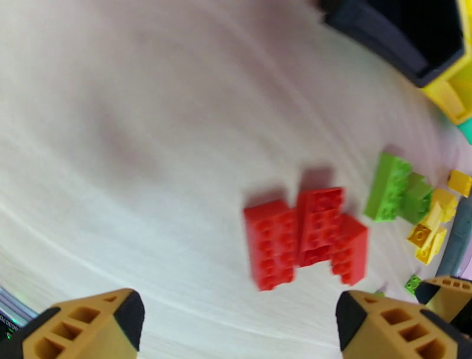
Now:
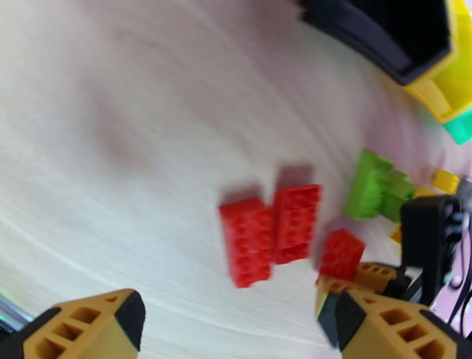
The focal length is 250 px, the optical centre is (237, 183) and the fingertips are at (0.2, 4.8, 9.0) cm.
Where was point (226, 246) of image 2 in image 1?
[249, 249]
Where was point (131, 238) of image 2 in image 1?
[152, 241]
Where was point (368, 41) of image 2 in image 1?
[386, 43]
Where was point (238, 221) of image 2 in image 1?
[262, 223]
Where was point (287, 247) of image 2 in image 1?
[310, 249]
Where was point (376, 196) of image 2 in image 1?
[394, 198]
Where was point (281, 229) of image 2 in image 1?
[304, 231]
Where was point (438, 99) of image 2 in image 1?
[453, 100]
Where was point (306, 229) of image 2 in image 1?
[329, 232]
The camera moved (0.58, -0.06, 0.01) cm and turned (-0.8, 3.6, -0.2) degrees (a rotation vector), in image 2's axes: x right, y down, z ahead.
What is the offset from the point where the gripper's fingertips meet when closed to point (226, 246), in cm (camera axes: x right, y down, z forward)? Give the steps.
Match in image 1: (249, 249)
Lens distortion: small
With the camera's turn undone = (249, 249) rotated by (0.8, -3.6, 0.2) degrees = (233, 245)
Parallax in x = 233 − 226 = 7 px, too small to triangulate
Estimated depth ≈ 17.7 cm
Right of the camera = (x − centre x) × depth ÷ focal length = (226 − 237) × 17.7 ÷ 250 = -0.8 cm
Down from the camera = (y − centre y) × depth ÷ focal length = (246 − 183) × 17.7 ÷ 250 = 4.5 cm
From the fingertips = (right, down, depth) − fingertips = (-0.8, 4.5, 17.7) − (0.2, 4.8, 9.0) = (-1.0, -0.3, 8.7) cm
Between the fingers? no
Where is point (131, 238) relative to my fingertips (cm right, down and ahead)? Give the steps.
Match in image 1: (152, 241)
Lens distortion: small
With the camera's turn undone = (152, 241) rotated by (0.8, -3.6, 0.2) degrees = (134, 238)
Parallax in x = 134 − 131 = 3 px, too small to triangulate
Estimated depth ≈ 15.1 cm
Right of the camera ≈ -7.0 cm
Down from the camera ≈ 3.6 cm
From the fingertips = (right, down, depth) − fingertips = (-7.0, 3.6, 15.1) − (0.2, 4.8, 9.0) = (-7.2, -1.2, 6.1) cm
Between the fingers? no
